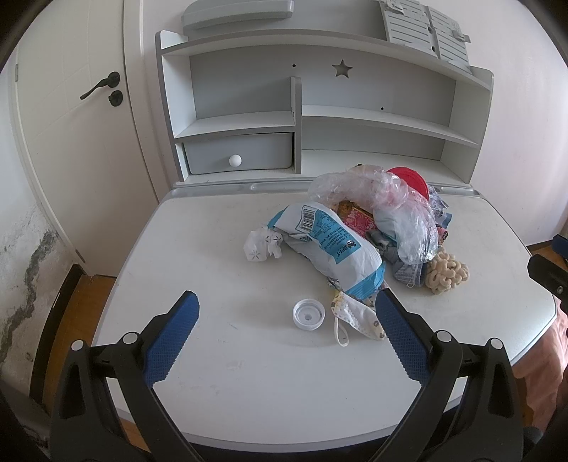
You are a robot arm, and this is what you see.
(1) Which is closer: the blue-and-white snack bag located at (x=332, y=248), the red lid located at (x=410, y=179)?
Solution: blue-and-white snack bag
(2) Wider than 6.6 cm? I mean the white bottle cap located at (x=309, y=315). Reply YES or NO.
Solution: NO
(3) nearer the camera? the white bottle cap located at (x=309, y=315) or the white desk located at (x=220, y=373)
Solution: white desk
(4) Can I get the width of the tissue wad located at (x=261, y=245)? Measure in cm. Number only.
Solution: 4.3
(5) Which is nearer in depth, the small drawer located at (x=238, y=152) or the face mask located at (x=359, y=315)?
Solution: face mask
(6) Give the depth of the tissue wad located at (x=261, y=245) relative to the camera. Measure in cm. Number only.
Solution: 25.3
